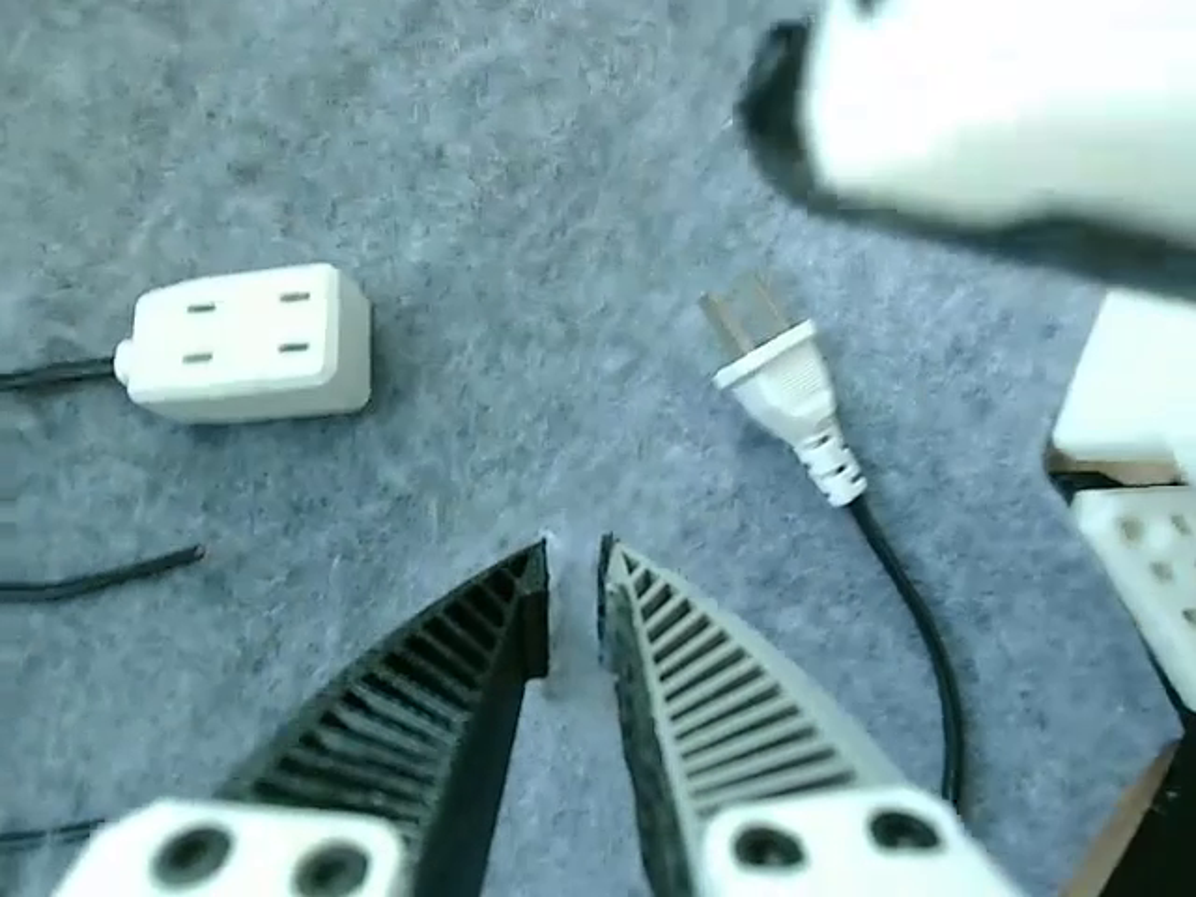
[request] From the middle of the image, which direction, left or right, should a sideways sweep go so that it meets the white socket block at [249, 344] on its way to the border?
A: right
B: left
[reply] B
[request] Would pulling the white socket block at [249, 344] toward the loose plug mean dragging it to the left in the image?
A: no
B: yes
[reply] A
